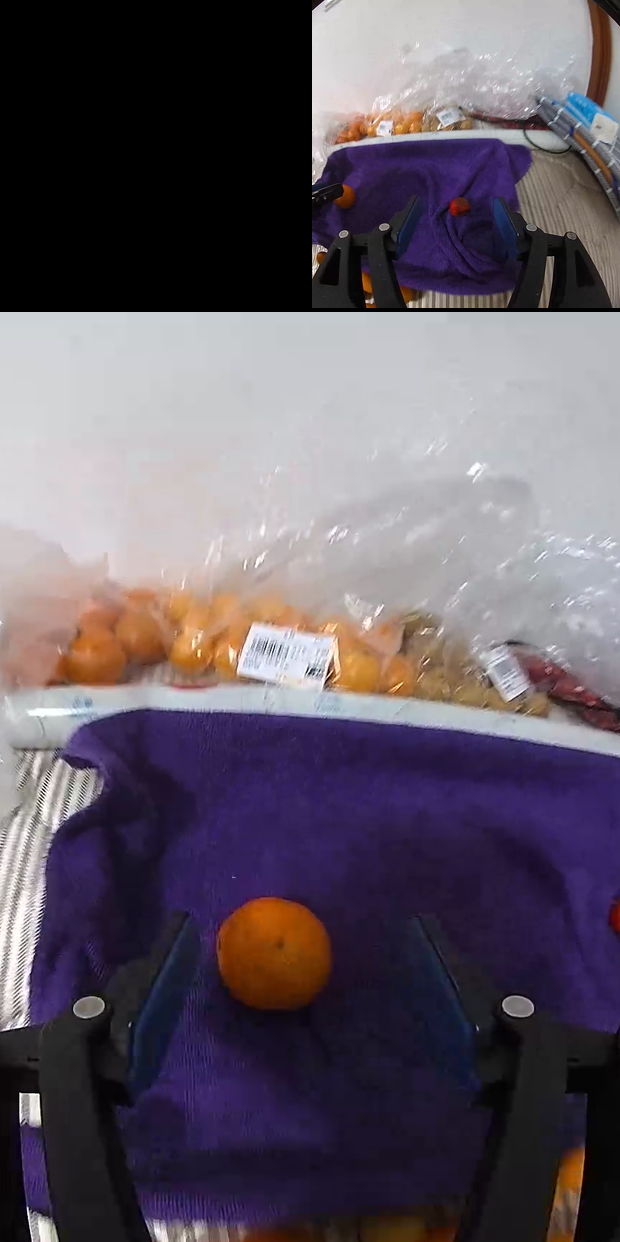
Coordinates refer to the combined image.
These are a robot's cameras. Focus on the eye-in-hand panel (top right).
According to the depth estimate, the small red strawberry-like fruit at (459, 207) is 16.1 centimetres from the camera.
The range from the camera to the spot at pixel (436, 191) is 19.6 centimetres.
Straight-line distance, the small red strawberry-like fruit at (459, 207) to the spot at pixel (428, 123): 19.0 centimetres.
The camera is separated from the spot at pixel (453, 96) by 29.6 centimetres.
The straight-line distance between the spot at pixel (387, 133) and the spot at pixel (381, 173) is 10.7 centimetres.
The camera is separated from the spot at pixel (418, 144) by 23.7 centimetres.
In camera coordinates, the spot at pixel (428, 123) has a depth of 28.9 centimetres.
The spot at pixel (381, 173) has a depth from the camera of 22.7 centimetres.
